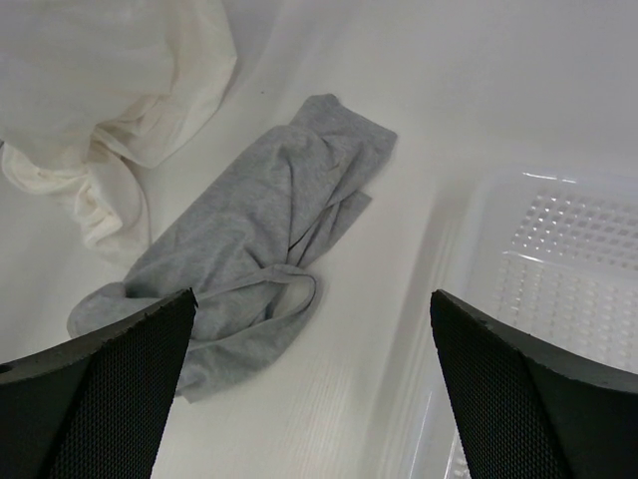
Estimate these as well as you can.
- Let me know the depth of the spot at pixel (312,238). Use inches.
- approximately 17.0 in
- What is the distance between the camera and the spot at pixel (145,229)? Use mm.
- approximately 475 mm
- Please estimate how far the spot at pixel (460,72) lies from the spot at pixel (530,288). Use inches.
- approximately 11.0 in
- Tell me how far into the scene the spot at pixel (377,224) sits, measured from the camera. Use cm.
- approximately 43.2 cm
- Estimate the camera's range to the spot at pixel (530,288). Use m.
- approximately 0.377 m
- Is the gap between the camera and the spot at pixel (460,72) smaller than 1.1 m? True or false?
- true
